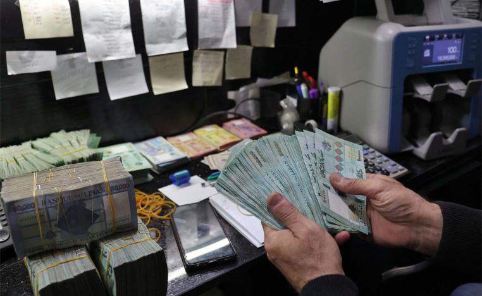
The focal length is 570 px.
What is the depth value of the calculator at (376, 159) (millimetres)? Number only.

1122

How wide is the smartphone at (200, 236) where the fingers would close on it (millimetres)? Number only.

76

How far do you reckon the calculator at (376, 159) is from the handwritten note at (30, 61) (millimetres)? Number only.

684

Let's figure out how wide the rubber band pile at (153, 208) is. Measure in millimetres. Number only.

75

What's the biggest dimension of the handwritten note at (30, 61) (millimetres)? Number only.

90

